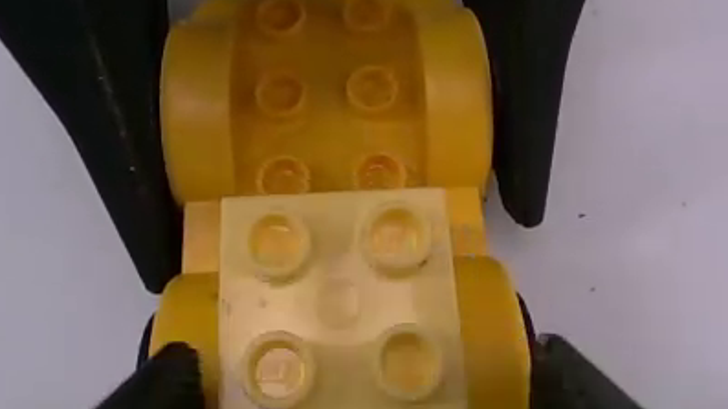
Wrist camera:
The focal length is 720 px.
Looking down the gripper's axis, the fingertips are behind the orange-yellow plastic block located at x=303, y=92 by 0.03m.
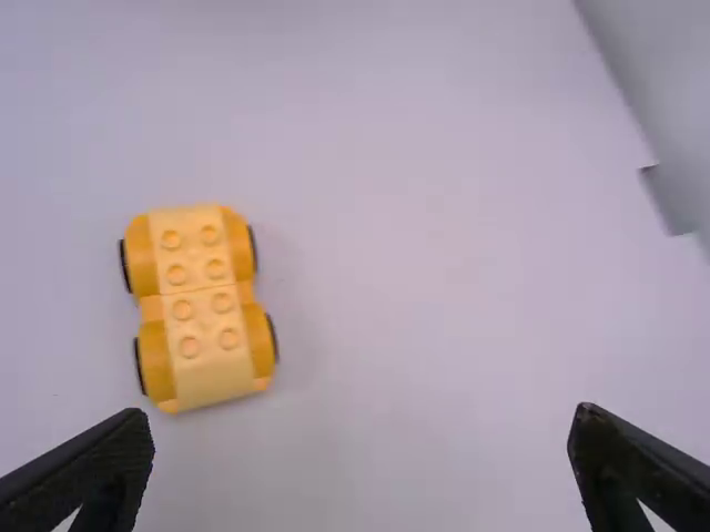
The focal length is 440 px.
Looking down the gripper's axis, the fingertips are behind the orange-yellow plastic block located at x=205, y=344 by 0.08m.
